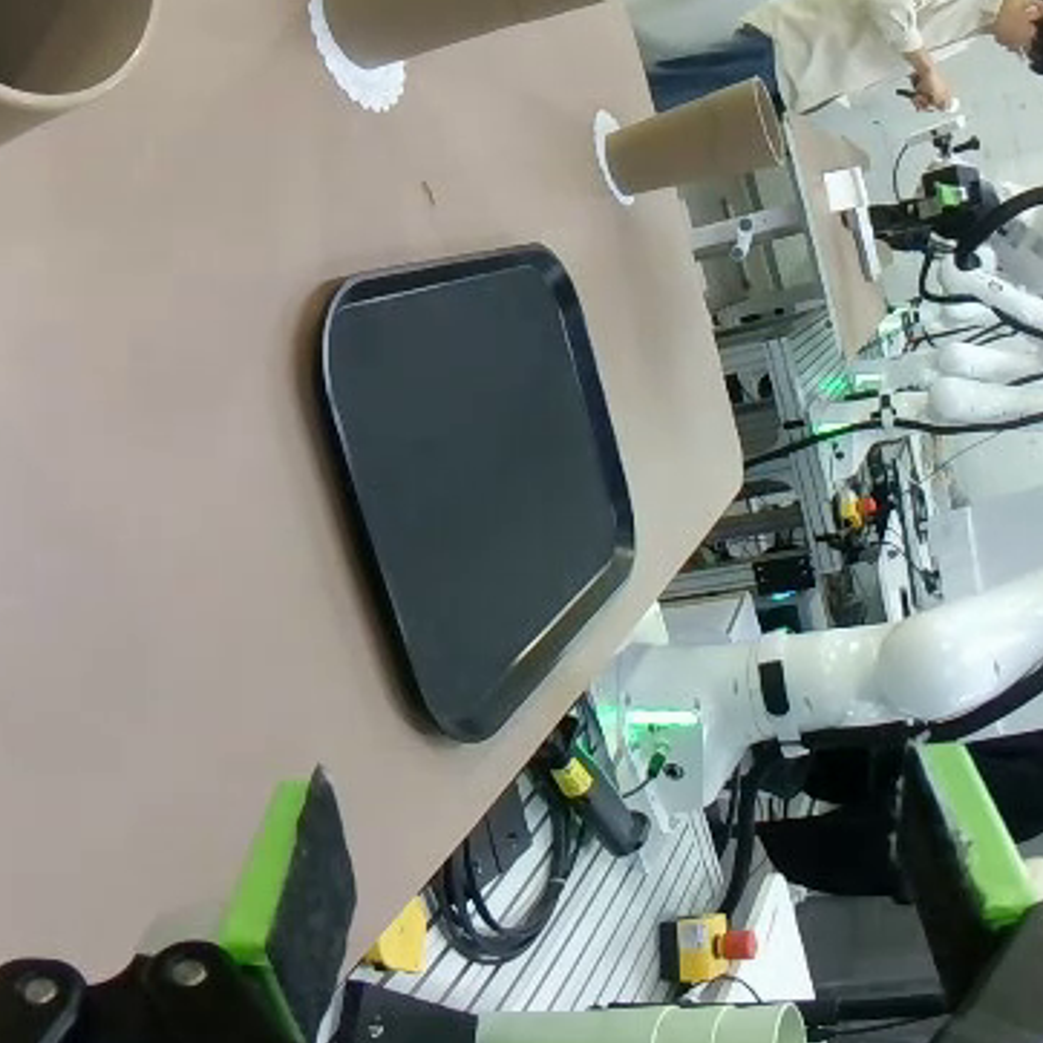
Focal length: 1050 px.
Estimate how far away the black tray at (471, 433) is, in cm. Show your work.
Physical span ≈ 26.4 cm
Edge pixels: (426, 265), (538, 685)
Span in the image = sqrt((538 - 426)^2 + (685 - 265)^2) = 435 px
Distance = focal length * physical span / span in the image = 1050 * 26.4 / 435 = 63.7 cm
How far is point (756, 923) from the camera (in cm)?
119.1
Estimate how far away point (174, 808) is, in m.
0.362
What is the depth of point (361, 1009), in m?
0.600
